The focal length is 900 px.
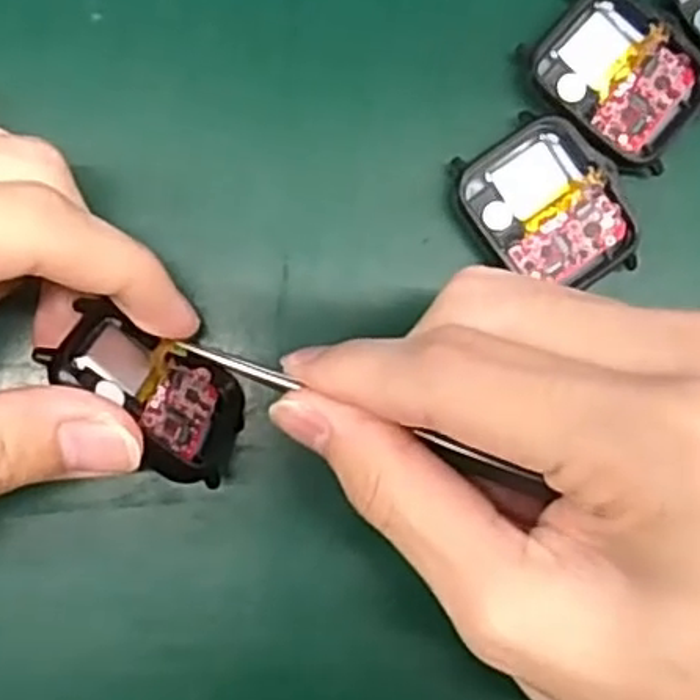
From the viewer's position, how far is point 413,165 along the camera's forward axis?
238 mm

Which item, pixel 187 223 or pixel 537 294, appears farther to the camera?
pixel 187 223

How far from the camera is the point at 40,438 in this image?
0.603 feet

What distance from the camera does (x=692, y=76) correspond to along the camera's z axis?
237 mm

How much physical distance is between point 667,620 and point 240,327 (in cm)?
12.2

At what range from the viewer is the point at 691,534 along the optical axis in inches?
6.19

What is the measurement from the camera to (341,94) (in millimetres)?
239

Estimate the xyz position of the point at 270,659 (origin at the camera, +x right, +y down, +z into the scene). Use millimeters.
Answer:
(-20, 77, 228)

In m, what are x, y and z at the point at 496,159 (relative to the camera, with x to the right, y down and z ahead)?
(0.038, -0.050, 0.233)

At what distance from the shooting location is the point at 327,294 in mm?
233

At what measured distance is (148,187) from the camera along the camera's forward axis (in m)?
0.235

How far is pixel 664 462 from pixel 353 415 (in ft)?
0.226

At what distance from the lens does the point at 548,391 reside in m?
0.165

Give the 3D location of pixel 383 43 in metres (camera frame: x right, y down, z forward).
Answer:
(0.009, -0.083, 0.240)

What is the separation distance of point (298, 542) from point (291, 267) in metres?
0.070

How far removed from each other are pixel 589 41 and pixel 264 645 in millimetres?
178

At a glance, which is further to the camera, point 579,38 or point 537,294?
point 579,38

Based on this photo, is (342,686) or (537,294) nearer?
(537,294)

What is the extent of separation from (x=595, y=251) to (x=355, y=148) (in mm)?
68

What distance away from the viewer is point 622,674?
0.174 m

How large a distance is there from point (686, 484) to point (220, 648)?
4.98 inches
